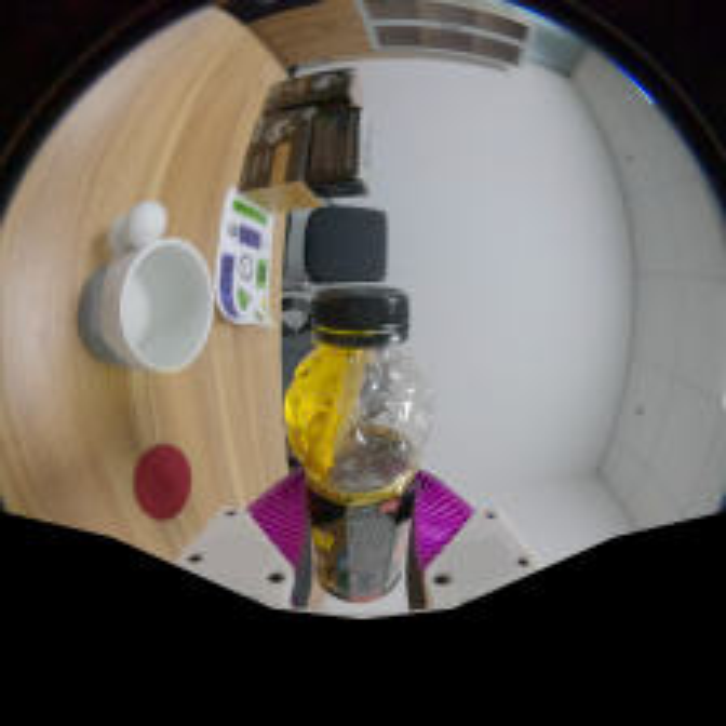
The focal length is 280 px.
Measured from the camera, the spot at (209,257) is 287 millimetres away.
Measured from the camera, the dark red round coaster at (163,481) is 222 millimetres away.
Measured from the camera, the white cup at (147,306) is 185 millimetres away.
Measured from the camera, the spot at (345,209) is 1201 millimetres away.
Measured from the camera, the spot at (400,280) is 1515 millimetres away.
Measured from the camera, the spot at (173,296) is 184 millimetres away.
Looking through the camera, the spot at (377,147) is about 1355 millimetres away.
